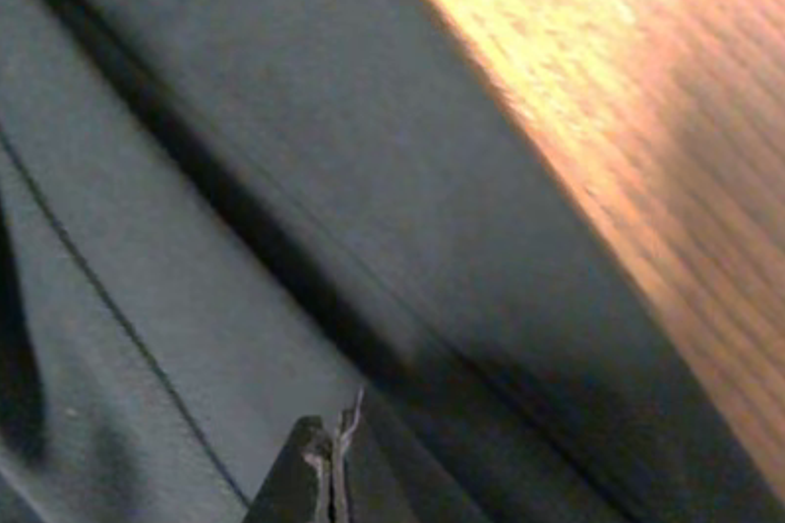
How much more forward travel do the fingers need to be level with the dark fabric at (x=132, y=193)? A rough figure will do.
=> roughly 5 cm
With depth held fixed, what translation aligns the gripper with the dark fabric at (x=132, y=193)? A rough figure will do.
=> left by 4 cm, then up by 2 cm
